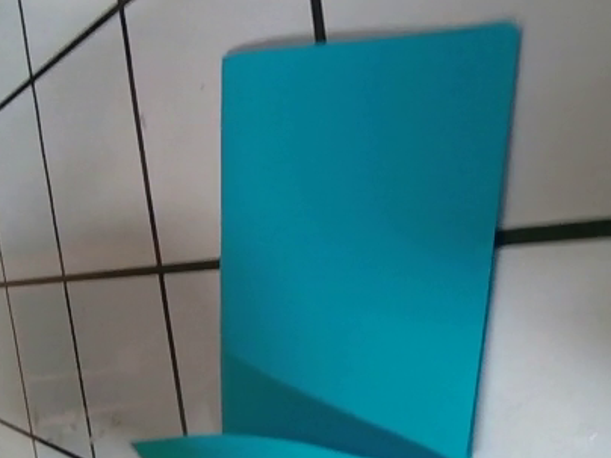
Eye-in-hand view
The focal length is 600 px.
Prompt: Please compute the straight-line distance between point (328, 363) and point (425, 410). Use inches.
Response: 1.3 in or so.

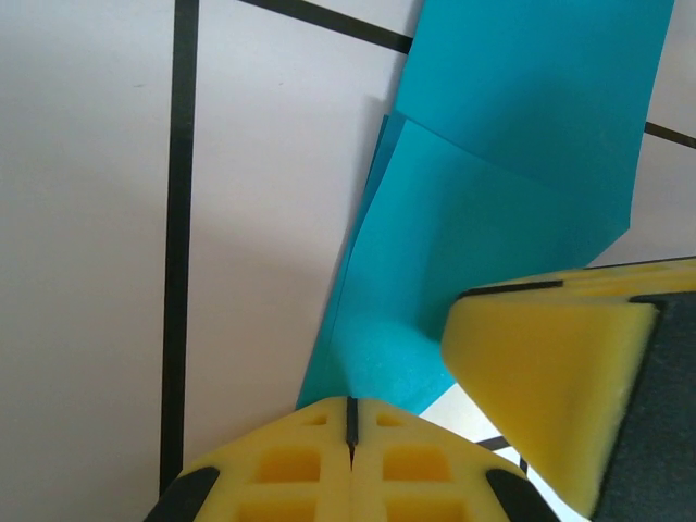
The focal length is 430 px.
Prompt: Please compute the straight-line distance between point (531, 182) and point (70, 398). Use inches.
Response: 4.6 in or so.

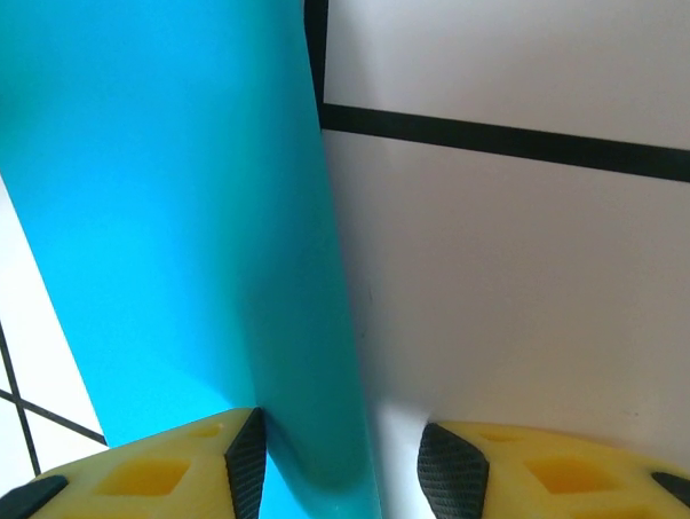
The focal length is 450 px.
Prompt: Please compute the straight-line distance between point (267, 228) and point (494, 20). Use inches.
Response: 1.7 in or so.

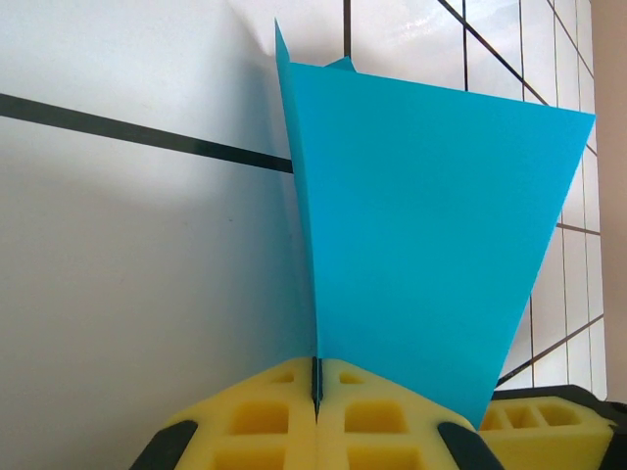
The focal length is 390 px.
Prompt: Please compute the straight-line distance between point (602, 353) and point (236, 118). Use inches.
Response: 21.4 in or so.

